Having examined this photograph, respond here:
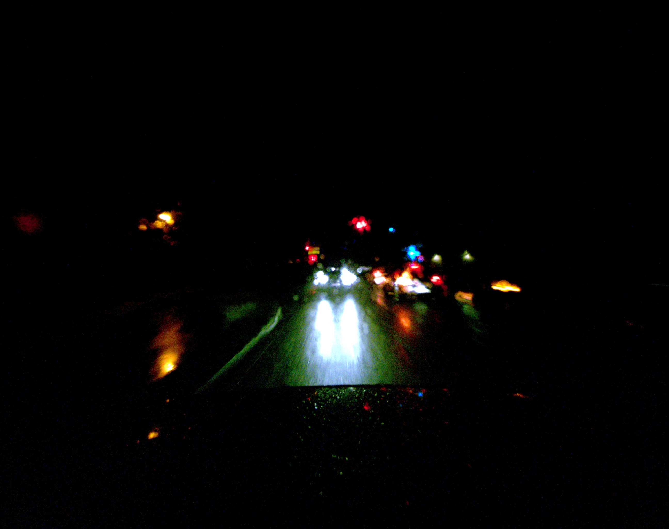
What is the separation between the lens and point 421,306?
899 cm

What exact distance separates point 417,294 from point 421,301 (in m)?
0.29

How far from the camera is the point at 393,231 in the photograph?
26840 millimetres

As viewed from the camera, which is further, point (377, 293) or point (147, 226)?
point (147, 226)

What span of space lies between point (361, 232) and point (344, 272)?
43.6ft

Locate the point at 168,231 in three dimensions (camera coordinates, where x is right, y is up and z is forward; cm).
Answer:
(-5254, 1131, 7361)

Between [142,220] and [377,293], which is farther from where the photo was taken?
[142,220]

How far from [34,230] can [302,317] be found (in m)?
26.4

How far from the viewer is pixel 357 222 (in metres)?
26.5

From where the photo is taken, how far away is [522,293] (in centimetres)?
320

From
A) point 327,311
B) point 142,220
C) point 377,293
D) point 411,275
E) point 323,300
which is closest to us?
point 327,311

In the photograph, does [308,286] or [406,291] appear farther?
[308,286]

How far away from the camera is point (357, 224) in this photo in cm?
2650

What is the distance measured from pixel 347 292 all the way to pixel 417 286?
19.0 ft

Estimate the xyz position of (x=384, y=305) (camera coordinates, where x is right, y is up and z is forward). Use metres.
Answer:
(1.95, -1.53, 9.29)

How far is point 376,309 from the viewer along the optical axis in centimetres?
874

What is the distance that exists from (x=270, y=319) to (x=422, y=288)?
18.8 feet

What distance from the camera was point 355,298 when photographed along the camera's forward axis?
11.6 meters

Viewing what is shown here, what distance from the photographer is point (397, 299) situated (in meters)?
9.59

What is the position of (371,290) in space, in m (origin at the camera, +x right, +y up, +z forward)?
(2.25, -1.48, 15.00)

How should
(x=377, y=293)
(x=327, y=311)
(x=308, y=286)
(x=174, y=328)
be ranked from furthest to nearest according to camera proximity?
(x=308, y=286), (x=377, y=293), (x=327, y=311), (x=174, y=328)

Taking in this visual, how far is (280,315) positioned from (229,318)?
1.64 metres

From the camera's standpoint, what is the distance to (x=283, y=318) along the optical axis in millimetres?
7830
